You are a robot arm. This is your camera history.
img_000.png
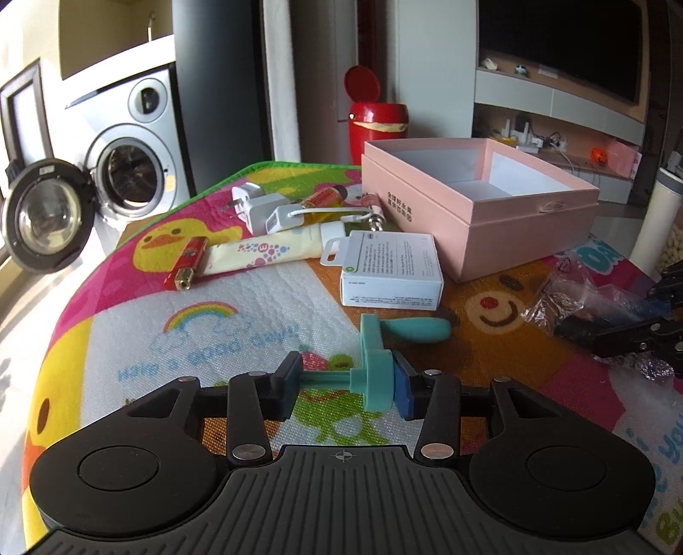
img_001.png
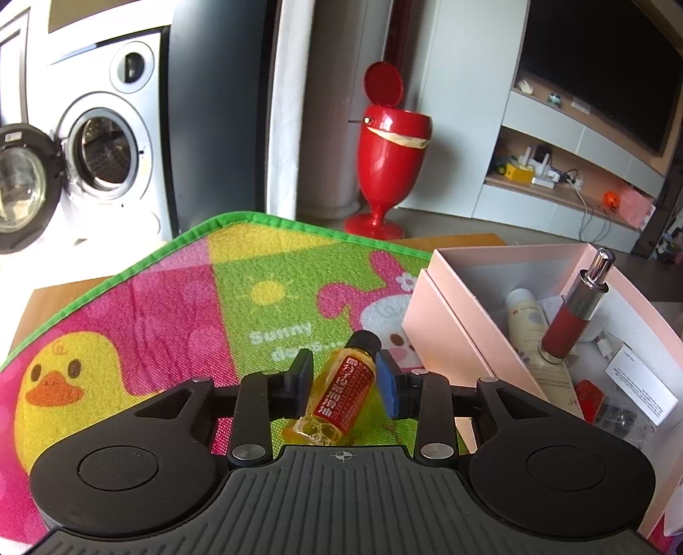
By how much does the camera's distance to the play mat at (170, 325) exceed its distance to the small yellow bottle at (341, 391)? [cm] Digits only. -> 4.7
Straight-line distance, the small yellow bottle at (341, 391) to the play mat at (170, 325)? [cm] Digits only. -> 12.8
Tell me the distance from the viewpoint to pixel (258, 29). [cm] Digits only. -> 70.9
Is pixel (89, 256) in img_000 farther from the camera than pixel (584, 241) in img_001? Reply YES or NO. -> NO.
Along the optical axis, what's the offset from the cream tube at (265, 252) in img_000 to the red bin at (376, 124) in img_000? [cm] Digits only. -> 88.8
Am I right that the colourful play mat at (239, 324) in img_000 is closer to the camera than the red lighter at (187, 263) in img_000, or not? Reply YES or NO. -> YES.
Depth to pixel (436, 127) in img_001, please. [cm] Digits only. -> 135.5
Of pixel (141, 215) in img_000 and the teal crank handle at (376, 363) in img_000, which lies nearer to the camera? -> teal crank handle at (376, 363) in img_000
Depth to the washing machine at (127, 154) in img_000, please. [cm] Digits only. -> 111.8
